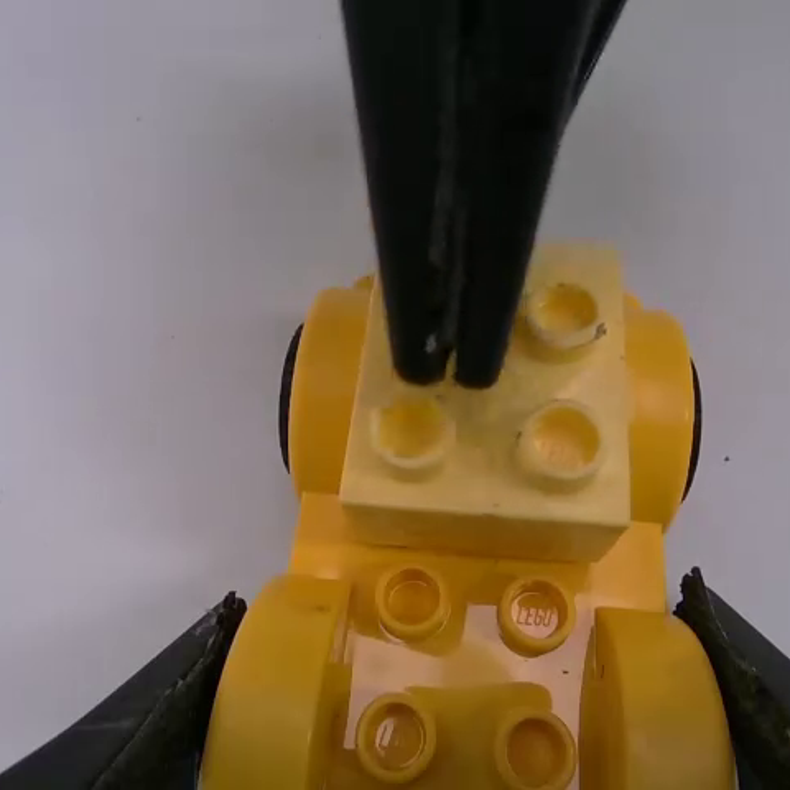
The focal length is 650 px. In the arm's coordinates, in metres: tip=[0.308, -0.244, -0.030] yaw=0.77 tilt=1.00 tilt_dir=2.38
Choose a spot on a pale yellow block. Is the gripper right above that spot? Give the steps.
Pale yellow block: pixel (484, 436)
Where the gripper would land: (437, 634)
Gap right in the image ≈ 0.008 m
Gap up in the image ≈ 0.015 m
Image right, in the arm's axes = (cos(yaw), sin(yaw)) = (cos(0.77), sin(0.77)) = (0.718, 0.696)
Image up, in the arm's axes = (-sin(yaw), cos(yaw)) = (-0.696, 0.718)
Move = gap right × image right + gap up × image up = 0.008 × (0.718, 0.696) + 0.015 × (-0.696, 0.718) = (-0.005, 0.016) m
New position = tip + move = (0.308, -0.244) + (-0.005, 0.016) = (0.303, -0.228) m
Distance to move = √((-0.005)² + 0.016²) = 0.017 m
Lined up (within 0.02 m)? 0.017 < 0.02, so yes
